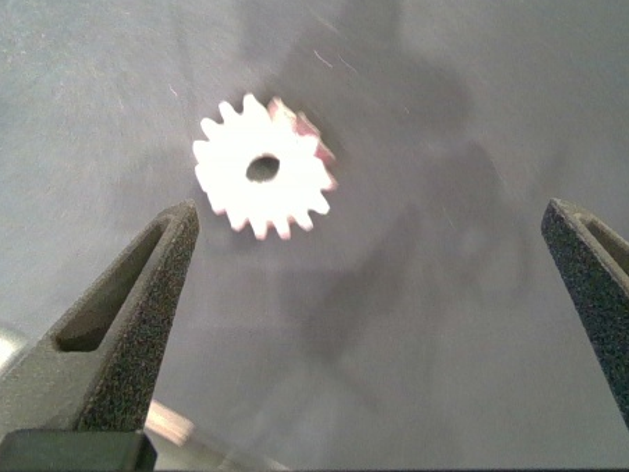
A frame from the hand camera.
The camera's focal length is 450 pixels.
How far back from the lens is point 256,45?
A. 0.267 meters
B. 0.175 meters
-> B. 0.175 meters
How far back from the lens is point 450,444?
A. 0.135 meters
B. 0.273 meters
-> B. 0.273 meters
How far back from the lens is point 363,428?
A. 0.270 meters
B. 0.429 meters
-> A. 0.270 meters
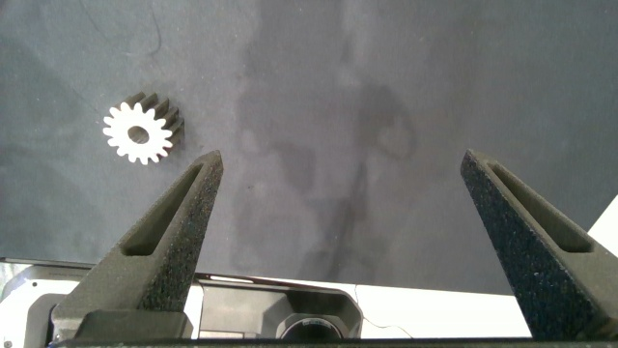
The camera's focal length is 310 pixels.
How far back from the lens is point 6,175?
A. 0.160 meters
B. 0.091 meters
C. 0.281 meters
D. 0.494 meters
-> C. 0.281 meters
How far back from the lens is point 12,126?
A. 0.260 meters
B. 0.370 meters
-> A. 0.260 meters
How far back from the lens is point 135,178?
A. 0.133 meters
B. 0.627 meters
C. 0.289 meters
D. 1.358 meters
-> C. 0.289 meters
